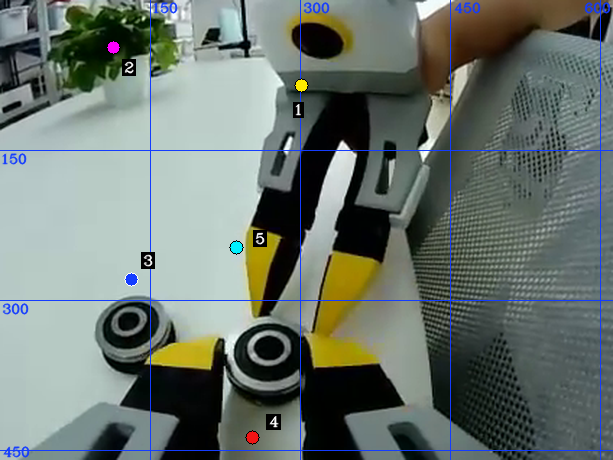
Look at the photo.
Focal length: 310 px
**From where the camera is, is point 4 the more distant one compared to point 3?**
no

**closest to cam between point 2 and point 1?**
point 1

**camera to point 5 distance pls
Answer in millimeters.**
214mm

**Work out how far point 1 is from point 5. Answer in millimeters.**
120mm

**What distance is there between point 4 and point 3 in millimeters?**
130mm

